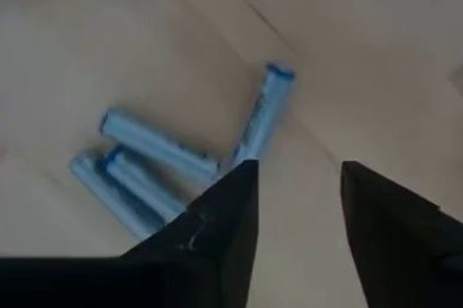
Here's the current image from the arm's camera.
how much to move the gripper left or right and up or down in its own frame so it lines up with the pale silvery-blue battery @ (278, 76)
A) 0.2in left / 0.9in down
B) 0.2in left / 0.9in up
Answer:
B
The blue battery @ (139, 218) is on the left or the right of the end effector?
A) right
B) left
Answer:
B
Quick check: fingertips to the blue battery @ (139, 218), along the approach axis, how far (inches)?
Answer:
0.8in.
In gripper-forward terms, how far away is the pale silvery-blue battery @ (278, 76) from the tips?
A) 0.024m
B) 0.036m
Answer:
A
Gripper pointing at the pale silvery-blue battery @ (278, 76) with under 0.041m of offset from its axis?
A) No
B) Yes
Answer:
B
